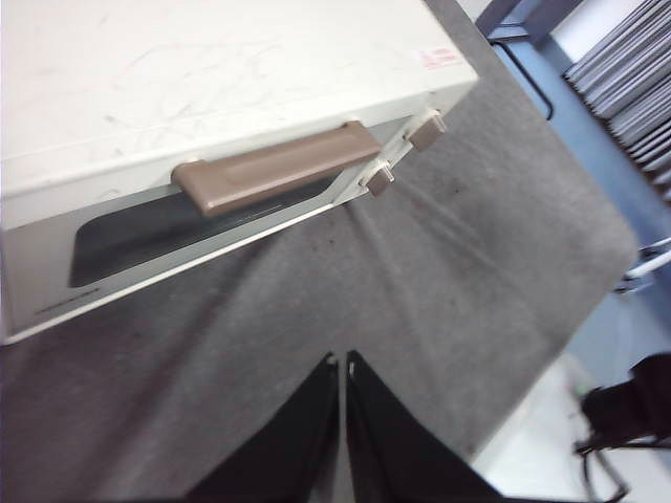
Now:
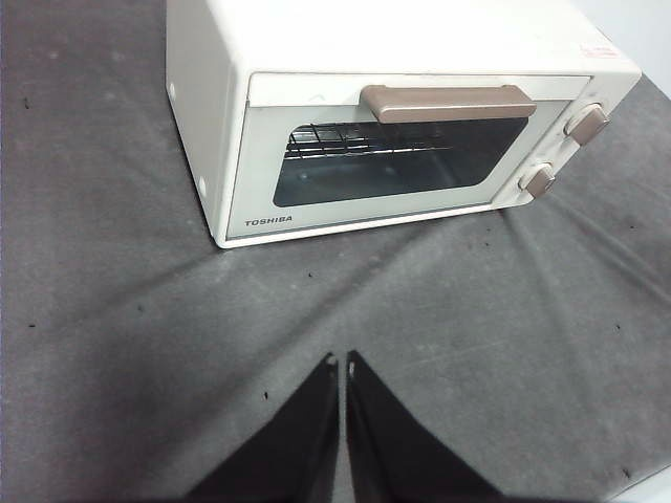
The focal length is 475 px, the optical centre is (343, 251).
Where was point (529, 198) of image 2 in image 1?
[369, 188]
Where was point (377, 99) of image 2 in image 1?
[195, 186]
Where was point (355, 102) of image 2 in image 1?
[166, 182]
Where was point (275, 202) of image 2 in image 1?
[72, 286]
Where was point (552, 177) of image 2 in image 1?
[390, 178]
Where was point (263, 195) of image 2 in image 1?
[53, 286]
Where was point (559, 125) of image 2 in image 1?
[398, 134]
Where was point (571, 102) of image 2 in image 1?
[411, 116]
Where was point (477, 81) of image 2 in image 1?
[315, 127]
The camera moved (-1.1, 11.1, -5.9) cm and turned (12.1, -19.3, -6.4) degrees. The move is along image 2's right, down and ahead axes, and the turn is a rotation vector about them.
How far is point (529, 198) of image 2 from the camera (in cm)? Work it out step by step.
In image 1: (369, 188)
Lens distortion: small
Without the rotation = (369, 188) rotated by (-12.1, 19.3, 6.4) degrees = (541, 302)
Disparity in y = 302 − 198 = 104 px
Pixels from centre = 302 − 251 = 51 px
Depth = (focal length × move down − pixels from centre × move ahead) ÷ disparity = (475 × 11.1 − 51 × (-5.9)) ÷ 104 = (5272.5 − (-300.9)) ÷ 104 = 5573.4 ÷ 104 = 53.6 cm
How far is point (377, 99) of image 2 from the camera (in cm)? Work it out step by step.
In image 1: (195, 186)
Lens distortion: small
Without the rotation = (195, 186) rotated by (-12.1, 19.3, 6.4) degrees = (362, 282)
Disparity in y = 282 − 99 = 183 px
Pixels from centre = 282 − 251 = 31 px
Depth = (focal length × move down − pixels from centre × move ahead) ÷ disparity = (475 × 11.1 − 31 × (-5.9)) ÷ 183 = (5272.5 − (-182.9)) ÷ 183 = 5455.4 ÷ 183 = 29.8 cm
